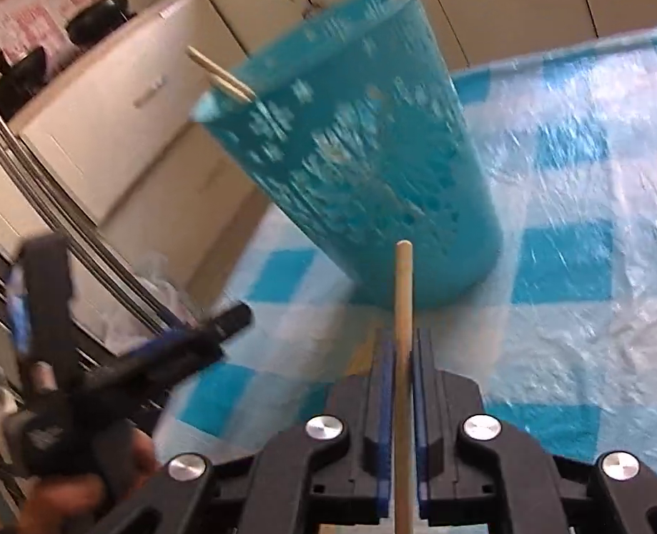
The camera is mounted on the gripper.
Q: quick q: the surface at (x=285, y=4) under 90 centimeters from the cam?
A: No.
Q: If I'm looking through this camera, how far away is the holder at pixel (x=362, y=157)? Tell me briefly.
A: Approximately 17.6 centimeters.
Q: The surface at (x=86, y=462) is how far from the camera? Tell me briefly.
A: Roughly 16.8 centimeters.
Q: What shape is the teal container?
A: It is a round cup shape that is wider at the top than at the base.
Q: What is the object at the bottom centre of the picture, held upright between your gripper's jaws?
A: It is a thin wooden stick.
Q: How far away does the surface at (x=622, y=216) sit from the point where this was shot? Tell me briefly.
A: Its depth is about 20.6 centimeters.
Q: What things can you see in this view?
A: Teal cup, wooden sticks, checked tablecloth, gripper jaws, another black gripper, a hand, cabinets
